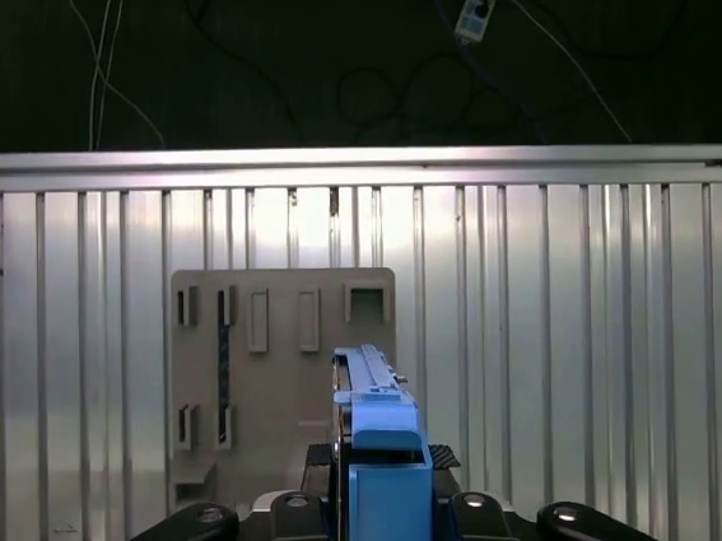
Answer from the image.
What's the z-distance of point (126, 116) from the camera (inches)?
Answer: Looks like 51.5 in.
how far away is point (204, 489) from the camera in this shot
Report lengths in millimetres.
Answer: Maybe 440 mm.
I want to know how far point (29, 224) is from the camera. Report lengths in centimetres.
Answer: I'd say 46.6 cm.
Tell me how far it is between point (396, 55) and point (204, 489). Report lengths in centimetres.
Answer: Looks like 119.1 cm.
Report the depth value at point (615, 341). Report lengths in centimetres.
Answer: 49.0 cm, roughly.
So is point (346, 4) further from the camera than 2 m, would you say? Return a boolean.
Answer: false
